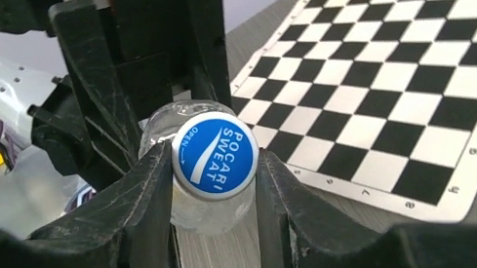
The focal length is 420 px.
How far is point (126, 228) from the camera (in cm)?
8.1
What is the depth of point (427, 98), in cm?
38.3
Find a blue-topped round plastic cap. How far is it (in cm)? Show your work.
Pixel: (213, 142)
Edge pixels: (215, 112), (215, 199)
Apparent size = 199 - 112 = 87 px
Real size: about 2.9 cm
Depth = focal length * real size / apparent size = 420 * 2.9 / 87 = 14.0 cm
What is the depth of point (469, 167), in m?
0.315
